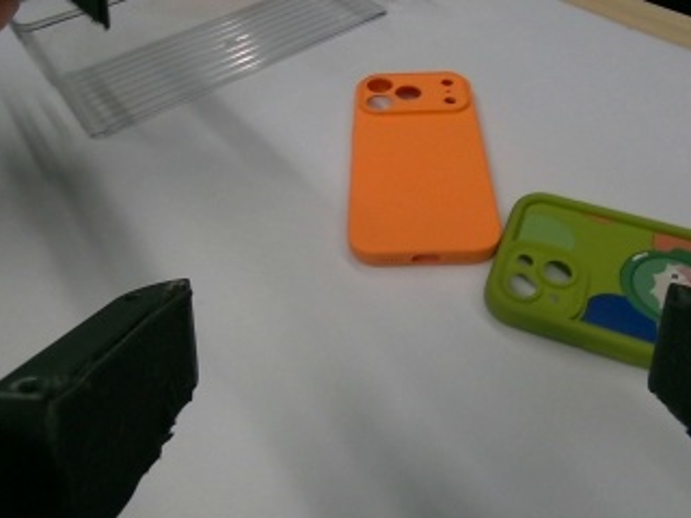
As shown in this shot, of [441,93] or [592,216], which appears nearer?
[592,216]

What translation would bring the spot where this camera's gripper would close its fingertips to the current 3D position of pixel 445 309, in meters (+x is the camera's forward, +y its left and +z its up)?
(0.099, -0.030, -0.016)

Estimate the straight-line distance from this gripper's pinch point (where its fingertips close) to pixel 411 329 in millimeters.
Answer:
99

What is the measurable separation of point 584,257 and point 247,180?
186mm

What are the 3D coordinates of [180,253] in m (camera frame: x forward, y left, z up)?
(0.249, 0.085, 0.003)

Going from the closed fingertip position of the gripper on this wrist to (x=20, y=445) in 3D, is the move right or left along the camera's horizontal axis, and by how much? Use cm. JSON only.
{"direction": "left", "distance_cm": 5.0}

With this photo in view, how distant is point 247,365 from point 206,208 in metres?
0.10

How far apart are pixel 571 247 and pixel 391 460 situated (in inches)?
4.93

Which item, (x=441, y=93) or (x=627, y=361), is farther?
(x=441, y=93)

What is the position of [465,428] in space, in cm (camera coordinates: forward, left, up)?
(17.8, -4.6, -6.5)

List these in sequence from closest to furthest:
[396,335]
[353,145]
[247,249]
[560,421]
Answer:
[560,421] < [396,335] < [247,249] < [353,145]

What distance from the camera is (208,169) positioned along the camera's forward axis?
0.29 m

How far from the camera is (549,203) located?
229mm

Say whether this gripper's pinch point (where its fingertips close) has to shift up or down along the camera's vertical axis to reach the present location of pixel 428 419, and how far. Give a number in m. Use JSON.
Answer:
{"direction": "down", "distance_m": 0.056}

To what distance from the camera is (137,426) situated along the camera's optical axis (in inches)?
2.55

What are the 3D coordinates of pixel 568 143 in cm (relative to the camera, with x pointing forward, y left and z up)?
(27.0, -13.3, 6.9)

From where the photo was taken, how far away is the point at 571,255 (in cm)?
20.7

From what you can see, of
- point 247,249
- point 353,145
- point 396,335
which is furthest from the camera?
point 353,145

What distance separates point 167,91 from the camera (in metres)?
0.34

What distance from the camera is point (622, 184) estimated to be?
0.806 feet

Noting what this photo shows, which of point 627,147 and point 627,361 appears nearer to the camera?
point 627,361

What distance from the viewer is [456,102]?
0.29 meters

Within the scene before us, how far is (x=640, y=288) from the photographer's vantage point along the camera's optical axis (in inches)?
7.68

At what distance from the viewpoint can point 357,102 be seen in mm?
298

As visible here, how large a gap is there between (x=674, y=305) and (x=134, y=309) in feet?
0.29

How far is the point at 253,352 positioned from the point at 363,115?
0.529 ft

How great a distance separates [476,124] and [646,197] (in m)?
0.10
